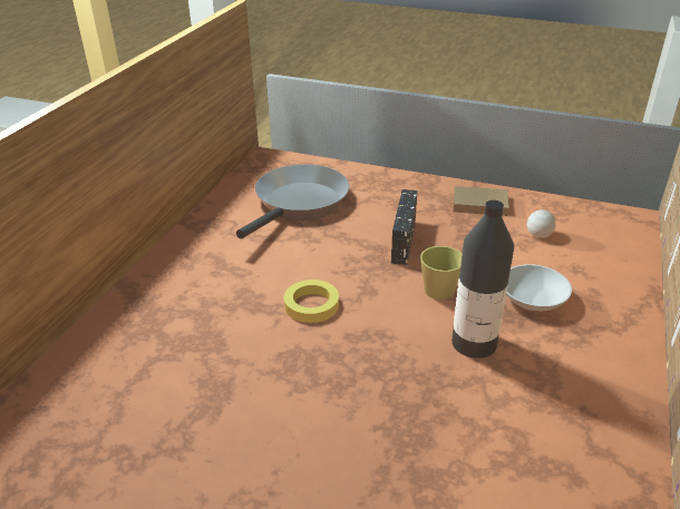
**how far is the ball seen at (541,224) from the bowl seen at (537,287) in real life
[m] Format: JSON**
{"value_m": 0.19}

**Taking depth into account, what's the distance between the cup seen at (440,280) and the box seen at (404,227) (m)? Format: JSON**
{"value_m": 0.17}

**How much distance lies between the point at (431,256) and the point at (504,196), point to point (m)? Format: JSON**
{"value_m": 0.40}

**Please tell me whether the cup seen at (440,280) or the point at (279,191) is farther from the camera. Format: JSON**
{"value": "point at (279,191)"}

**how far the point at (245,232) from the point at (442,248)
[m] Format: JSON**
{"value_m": 0.44}

